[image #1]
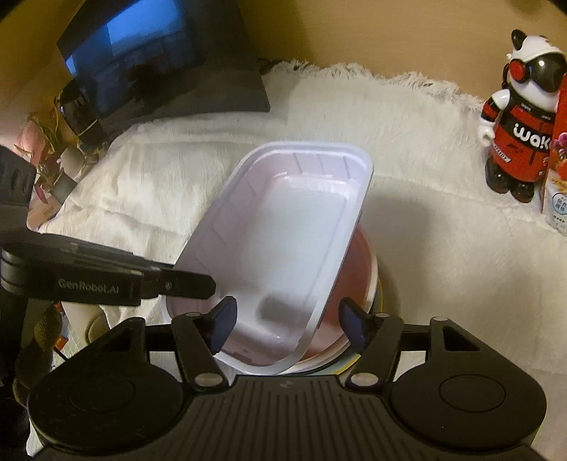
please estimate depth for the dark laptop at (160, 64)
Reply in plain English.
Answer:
Roughly 16 inches from the viewpoint.
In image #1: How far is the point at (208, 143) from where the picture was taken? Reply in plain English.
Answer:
About 18 inches from the camera.
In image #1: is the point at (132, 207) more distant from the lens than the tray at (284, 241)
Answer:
Yes
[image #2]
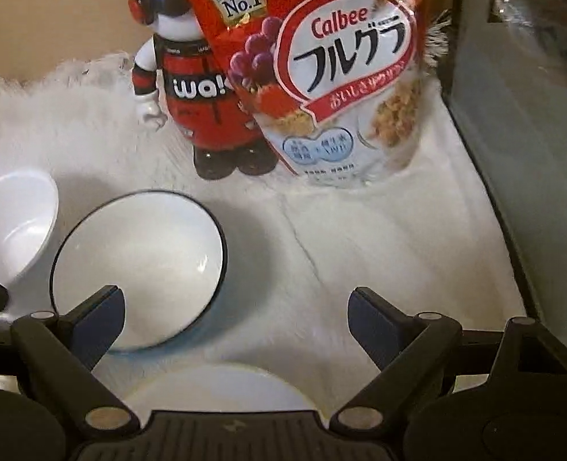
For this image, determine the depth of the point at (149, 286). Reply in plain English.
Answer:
I'd estimate 14 inches.
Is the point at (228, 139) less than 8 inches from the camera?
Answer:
No
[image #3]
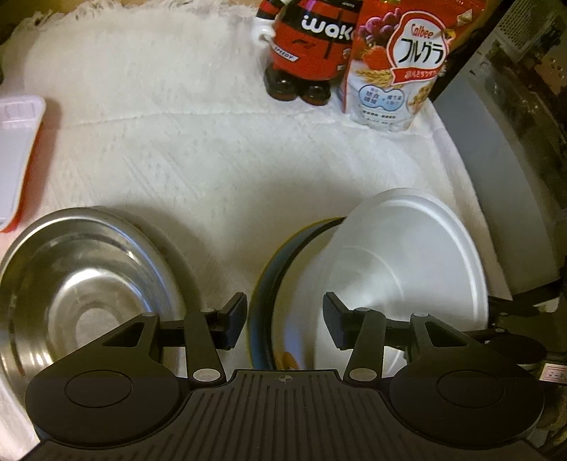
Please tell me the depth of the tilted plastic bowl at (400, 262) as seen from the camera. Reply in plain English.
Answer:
It's 7 inches away.
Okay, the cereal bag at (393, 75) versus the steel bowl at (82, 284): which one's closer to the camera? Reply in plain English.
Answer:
Should be the steel bowl.
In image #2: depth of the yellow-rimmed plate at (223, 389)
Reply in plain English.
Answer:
The camera is 10 inches from the yellow-rimmed plate at (223, 389).
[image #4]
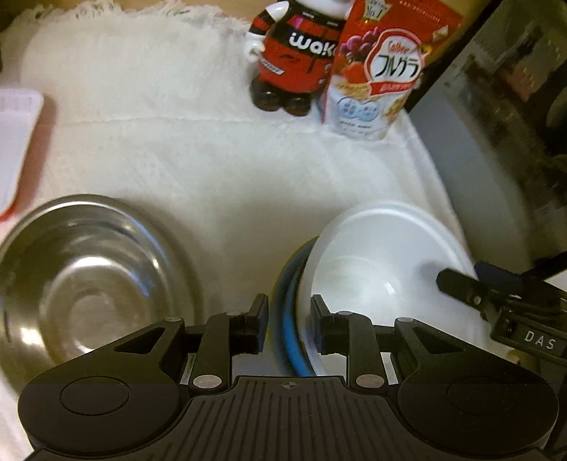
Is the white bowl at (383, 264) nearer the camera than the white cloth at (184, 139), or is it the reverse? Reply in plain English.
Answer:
It's the white bowl.
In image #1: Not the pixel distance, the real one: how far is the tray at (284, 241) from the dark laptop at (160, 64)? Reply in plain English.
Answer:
It comes to 19 inches.
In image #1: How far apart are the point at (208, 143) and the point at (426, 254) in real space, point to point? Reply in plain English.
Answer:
Estimated: 16 inches.
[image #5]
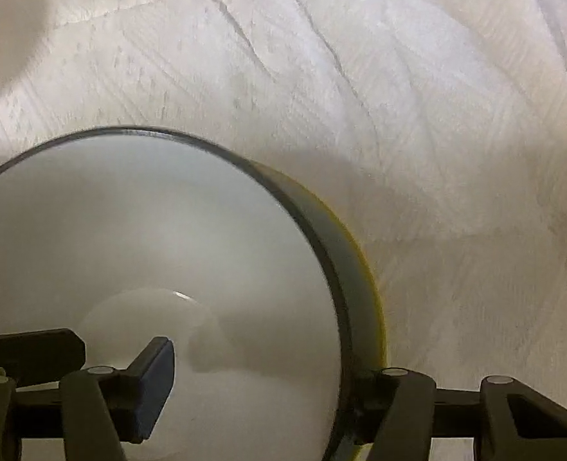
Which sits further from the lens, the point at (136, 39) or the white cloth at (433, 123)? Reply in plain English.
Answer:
The point at (136, 39) is further.
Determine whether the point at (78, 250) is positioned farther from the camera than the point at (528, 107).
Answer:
No
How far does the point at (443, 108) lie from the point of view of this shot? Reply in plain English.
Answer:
The camera is 10 inches from the point at (443, 108).
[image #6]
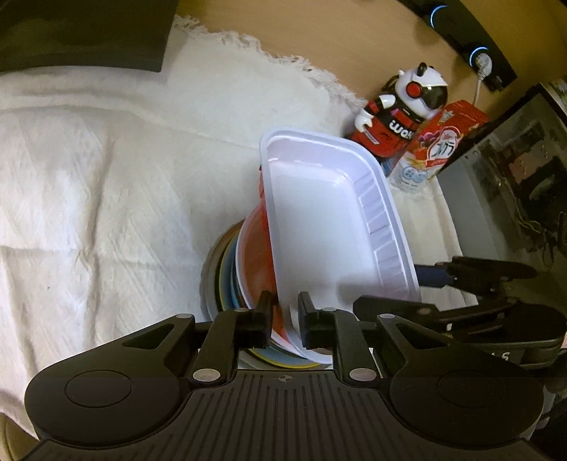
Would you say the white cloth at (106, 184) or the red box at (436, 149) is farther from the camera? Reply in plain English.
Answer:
The red box is farther.
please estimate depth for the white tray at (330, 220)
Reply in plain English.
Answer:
About 8 inches from the camera.
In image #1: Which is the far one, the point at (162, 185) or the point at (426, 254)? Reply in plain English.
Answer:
The point at (162, 185) lies farther out.
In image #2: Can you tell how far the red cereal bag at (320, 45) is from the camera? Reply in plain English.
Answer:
12 inches or so.
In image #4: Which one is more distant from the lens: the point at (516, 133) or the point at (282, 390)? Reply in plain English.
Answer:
The point at (516, 133) is the more distant one.
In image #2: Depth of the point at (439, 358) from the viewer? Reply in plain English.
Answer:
It's 3 inches away.
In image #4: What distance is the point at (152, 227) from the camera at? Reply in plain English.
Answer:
I'd estimate 7 inches.
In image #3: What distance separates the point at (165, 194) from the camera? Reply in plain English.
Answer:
That's 9 inches.
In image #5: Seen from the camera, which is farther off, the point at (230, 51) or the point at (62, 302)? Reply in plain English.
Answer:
The point at (230, 51) is the more distant one.
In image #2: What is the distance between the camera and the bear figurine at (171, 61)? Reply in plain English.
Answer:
Approximately 13 inches.
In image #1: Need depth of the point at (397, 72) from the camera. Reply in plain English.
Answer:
That's 14 inches.
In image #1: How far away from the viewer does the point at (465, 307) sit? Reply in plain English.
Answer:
Its depth is about 10 inches.
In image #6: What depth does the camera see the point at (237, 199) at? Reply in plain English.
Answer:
It's roughly 13 inches from the lens.
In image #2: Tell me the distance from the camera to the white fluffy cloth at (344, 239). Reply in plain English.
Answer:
The depth is 14 inches.
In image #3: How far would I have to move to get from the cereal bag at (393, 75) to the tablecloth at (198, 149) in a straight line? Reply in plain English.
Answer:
9 inches
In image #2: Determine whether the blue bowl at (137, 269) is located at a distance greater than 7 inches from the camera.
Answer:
Yes
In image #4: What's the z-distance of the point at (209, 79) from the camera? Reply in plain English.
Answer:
13 inches.
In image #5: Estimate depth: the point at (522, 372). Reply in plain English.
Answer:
Approximately 8 inches.
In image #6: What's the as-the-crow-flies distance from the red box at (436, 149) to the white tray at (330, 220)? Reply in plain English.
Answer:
roughly 14 inches
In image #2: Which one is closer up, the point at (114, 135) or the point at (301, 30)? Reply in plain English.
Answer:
It's the point at (301, 30).
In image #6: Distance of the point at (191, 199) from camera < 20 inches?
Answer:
Yes
